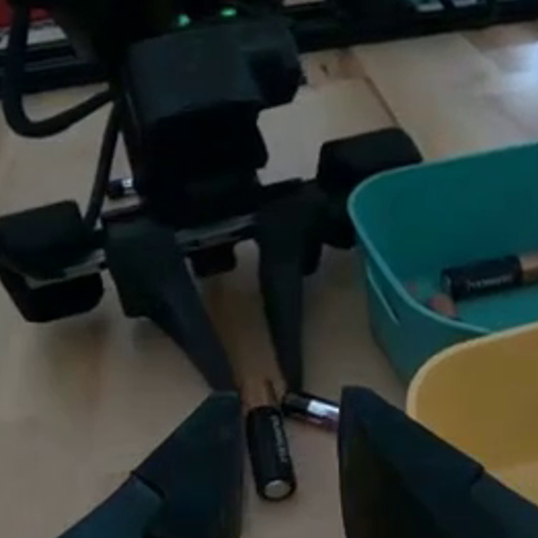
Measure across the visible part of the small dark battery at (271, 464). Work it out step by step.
Physical span ≈ 3.6 cm
Endpoints: (261, 405), (278, 500)
Span in the image = √((278 - 261)² + (500 - 405)²) = 97 px
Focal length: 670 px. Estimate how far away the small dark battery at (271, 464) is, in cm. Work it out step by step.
Distance from the camera = focal length · physical span / span in the image = 670 · 3.6 / 97 = 24.9 cm
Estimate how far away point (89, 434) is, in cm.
26.7
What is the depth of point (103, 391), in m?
0.28
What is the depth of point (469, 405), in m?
0.21
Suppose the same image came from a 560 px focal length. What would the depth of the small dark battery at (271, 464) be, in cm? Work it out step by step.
Distance from the camera = focal length · physical span / span in the image = 560 · 3.6 / 97 = 20.8 cm
